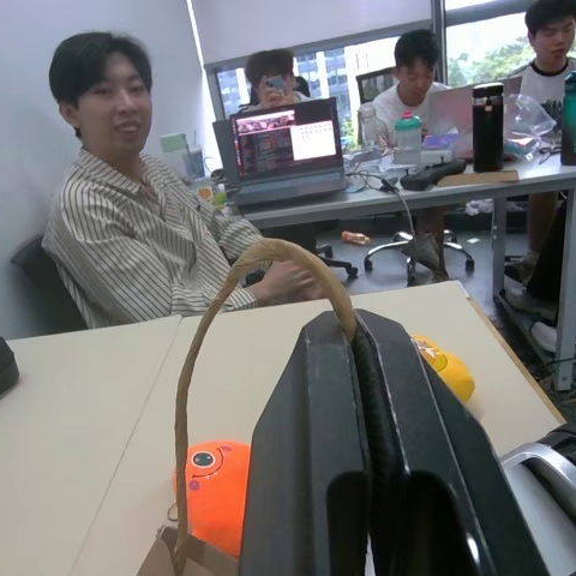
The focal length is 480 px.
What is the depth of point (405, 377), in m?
0.071
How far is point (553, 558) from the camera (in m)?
0.191
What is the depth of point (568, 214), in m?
1.128
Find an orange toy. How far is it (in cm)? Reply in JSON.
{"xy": [216, 465], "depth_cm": 37.9}
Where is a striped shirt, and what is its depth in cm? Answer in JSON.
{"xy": [142, 252], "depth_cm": 89.7}
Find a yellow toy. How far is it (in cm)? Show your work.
Location: (451, 369)
Edge pixels: (419, 335), (472, 392)
Size in the image = sqrt((472 - 419)^2 + (392 - 335)^2) = 78 px
Physical size ≈ 7.9 cm
Depth = focal length * physical size / size in the image = 480 * 7.9 / 78 = 48.6 cm
